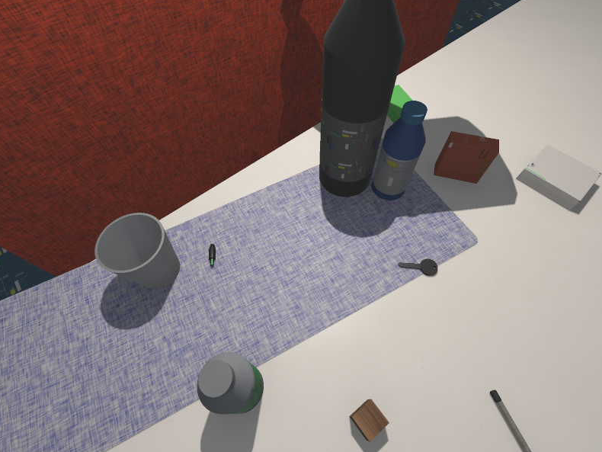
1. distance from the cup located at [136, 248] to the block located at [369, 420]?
36.9cm
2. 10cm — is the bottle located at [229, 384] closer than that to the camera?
no
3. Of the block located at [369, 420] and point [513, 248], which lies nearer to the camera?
the block located at [369, 420]
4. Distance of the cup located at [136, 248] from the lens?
44.7cm
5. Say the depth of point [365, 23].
30.5cm
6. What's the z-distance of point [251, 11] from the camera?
72.7cm
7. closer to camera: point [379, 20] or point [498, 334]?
point [379, 20]
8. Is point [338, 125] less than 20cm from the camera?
no
